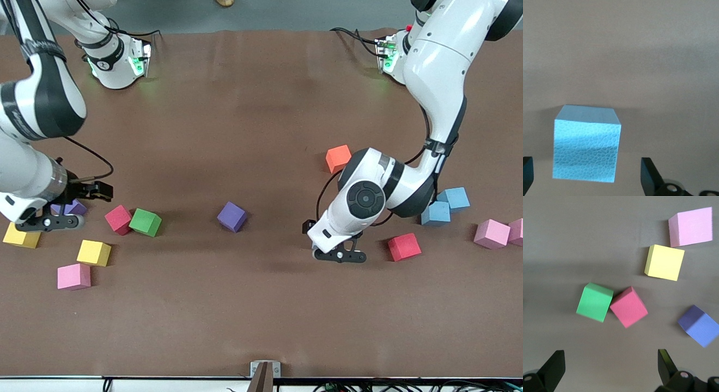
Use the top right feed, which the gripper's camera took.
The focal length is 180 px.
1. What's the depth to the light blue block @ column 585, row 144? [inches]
The light blue block @ column 585, row 144 sits about 6.5 in away.
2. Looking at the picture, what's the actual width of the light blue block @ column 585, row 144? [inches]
My estimate is 2.3 in.
